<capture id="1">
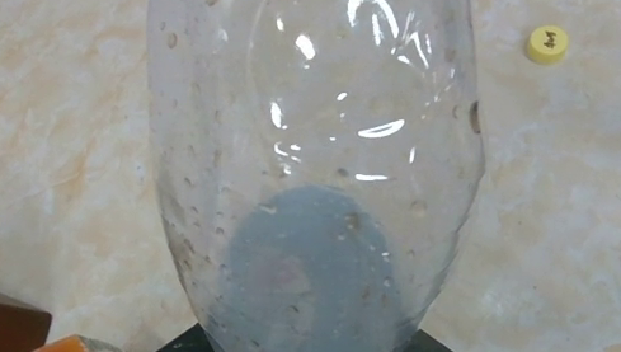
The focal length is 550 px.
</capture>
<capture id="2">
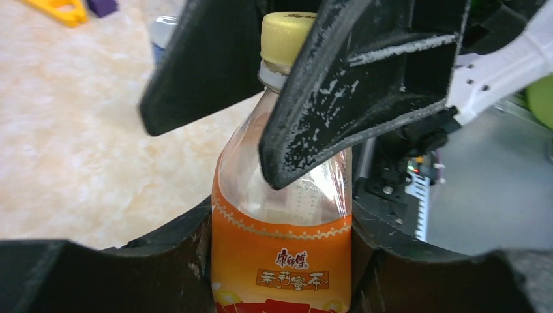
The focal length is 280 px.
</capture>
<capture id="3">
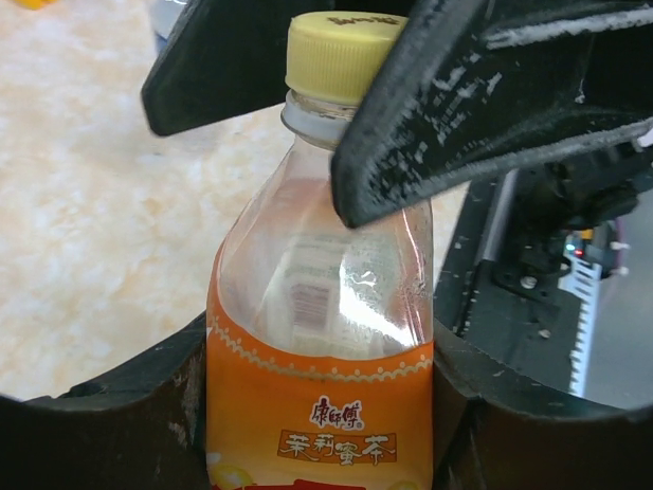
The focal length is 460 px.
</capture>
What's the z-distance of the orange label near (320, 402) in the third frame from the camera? 3.6 in
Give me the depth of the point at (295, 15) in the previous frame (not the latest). 3.5 in
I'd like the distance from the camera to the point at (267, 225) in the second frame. 3.5 in
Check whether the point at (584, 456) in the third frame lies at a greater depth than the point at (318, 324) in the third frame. Nope
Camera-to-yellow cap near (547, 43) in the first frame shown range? 17.6 in
